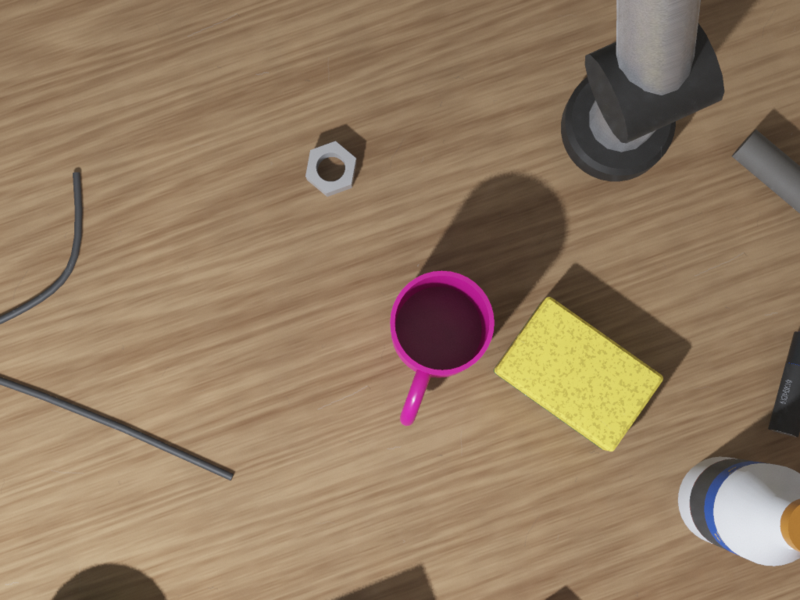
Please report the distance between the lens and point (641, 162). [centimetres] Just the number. 99.6
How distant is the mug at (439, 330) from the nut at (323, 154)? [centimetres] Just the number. 14.6
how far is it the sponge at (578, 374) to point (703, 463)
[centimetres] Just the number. 10.8
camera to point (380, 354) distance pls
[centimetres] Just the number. 102.1
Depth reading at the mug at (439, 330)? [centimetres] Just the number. 101.8
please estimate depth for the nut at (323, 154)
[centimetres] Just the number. 101.4
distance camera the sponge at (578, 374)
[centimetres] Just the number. 98.3
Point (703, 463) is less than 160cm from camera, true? yes
